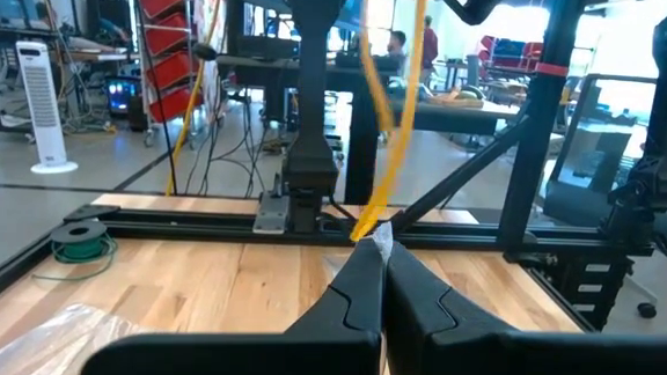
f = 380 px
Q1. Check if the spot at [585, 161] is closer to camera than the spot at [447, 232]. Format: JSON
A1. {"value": false}

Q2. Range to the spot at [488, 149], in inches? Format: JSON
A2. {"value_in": 23.7}

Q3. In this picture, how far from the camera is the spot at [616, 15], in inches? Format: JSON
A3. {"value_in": 157.3}

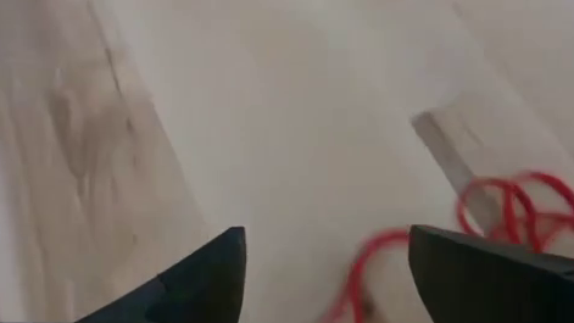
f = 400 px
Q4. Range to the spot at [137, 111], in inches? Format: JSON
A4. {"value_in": 6.8}

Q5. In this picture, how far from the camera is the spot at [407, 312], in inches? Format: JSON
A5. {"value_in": 5.3}

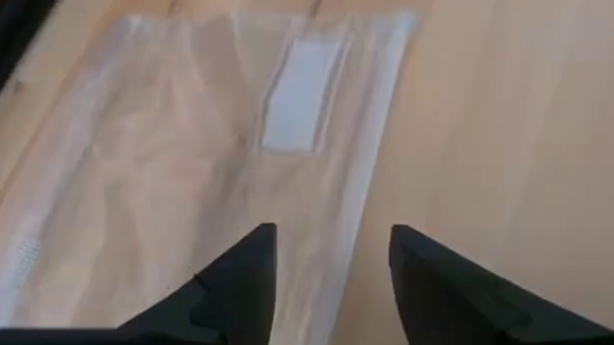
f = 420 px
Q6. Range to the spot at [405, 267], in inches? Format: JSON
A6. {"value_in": 3.6}

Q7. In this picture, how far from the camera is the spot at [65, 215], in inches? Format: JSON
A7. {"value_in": 7.1}

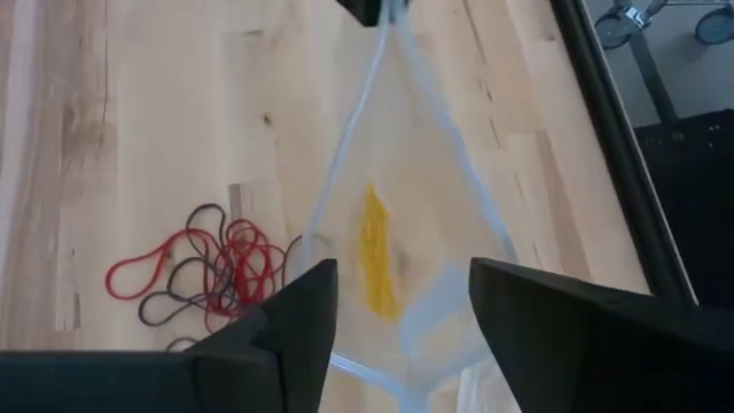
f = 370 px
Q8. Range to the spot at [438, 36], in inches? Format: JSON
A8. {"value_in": 15.0}

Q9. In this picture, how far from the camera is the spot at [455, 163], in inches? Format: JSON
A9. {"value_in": 13.6}

